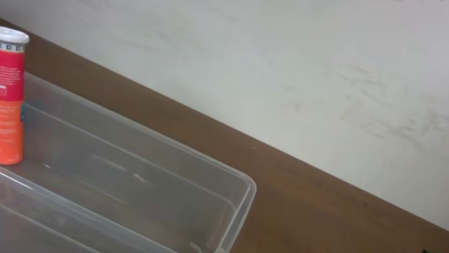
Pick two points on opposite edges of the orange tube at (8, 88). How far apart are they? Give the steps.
Actual size ≈ 14.2 cm
Edges: (4, 28), (14, 163)
Apparent size = sqrt((14 - 4)^2 + (163 - 28)^2) = 135 px
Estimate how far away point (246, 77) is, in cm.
60.6
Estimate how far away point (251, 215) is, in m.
0.417
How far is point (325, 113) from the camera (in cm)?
59.2
